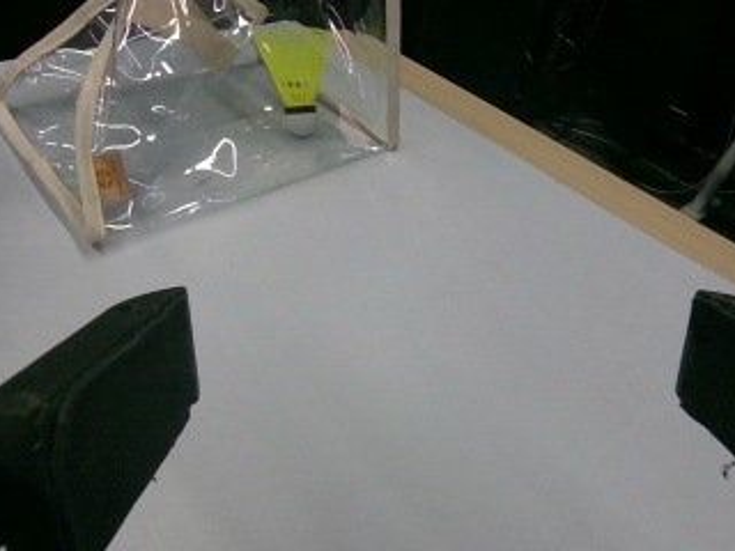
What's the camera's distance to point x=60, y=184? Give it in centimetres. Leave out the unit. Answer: 34.5
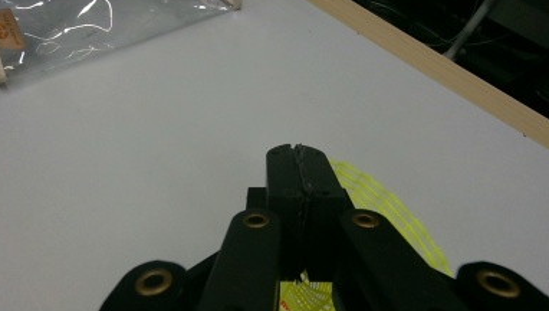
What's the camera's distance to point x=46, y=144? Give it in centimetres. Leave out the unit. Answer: 21.8
